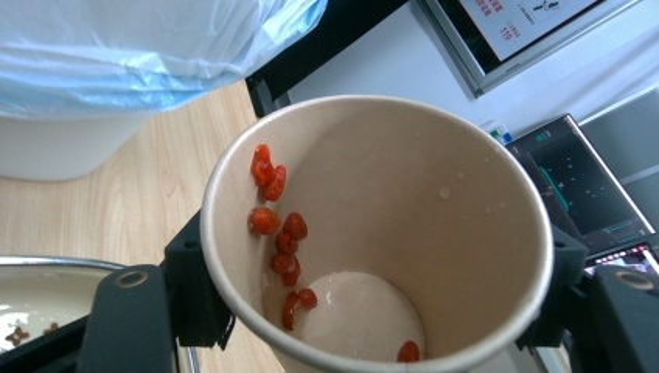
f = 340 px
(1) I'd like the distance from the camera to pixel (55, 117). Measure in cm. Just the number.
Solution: 16.7
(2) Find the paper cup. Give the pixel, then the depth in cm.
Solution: (376, 233), 13.2 centimeters
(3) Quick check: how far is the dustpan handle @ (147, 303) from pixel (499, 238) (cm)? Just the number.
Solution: can't see any dustpan handle
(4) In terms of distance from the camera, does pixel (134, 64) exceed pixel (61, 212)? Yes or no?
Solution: no
